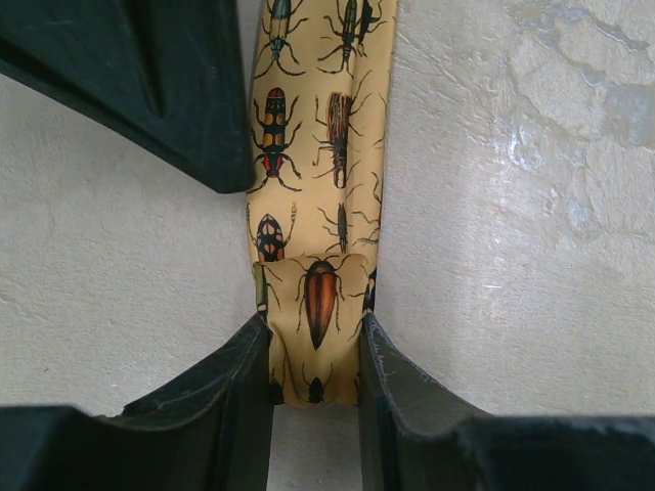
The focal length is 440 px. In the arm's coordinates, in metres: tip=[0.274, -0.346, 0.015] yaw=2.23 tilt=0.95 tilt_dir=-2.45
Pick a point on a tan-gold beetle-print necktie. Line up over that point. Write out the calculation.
Tan-gold beetle-print necktie: pixel (326, 40)
Where the gripper would land: (318, 319)
Gap right in the picture: about 0.003 m
Gap up in the picture: about 0.095 m
Picture right, in the arm's axes = (cos(yaw), sin(yaw)) = (cos(2.23), sin(2.23)) = (-0.612, 0.790)
Picture up, in the arm's axes = (-sin(yaw), cos(yaw)) = (-0.790, -0.612)
Move = gap right * picture right + gap up * picture up = 0.003 * (-0.612, 0.790) + 0.095 * (-0.790, -0.612) = (-0.077, -0.056) m
Target = tip + move = (0.274, -0.346) + (-0.077, -0.056) = (0.197, -0.402) m
Length of the move = sqrt((-0.077)^2 + (-0.056)^2) = 0.095 m
Lined up already (within 0.02 m)? 0.095 >= 0.02, so no
